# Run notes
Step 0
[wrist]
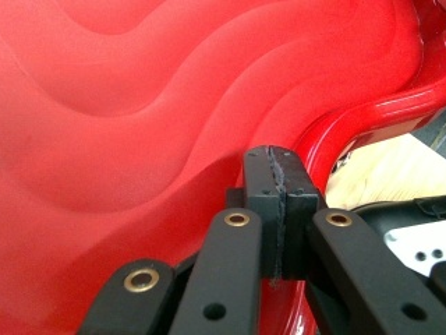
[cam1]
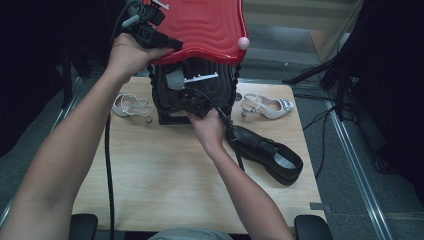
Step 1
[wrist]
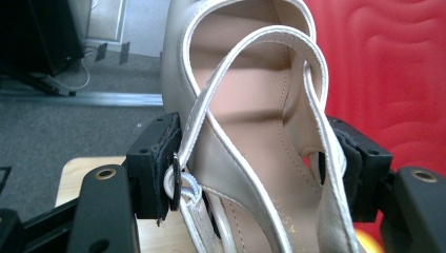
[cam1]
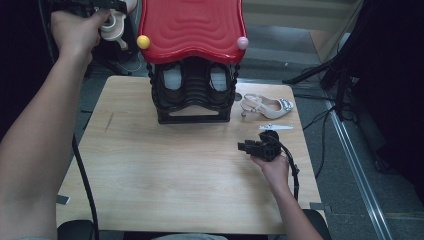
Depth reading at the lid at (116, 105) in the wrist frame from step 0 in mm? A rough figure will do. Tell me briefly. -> 98 mm from the camera.
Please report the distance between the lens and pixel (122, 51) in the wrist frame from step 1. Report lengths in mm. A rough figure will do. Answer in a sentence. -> Its depth is about 1501 mm.
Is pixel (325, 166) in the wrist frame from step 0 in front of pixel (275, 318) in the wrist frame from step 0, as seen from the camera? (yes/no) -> no
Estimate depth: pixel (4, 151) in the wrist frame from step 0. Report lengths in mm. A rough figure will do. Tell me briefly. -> Somewhere near 83 mm.
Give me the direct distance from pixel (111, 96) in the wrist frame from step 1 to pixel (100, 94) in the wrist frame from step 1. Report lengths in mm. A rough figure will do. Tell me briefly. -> About 62 mm.
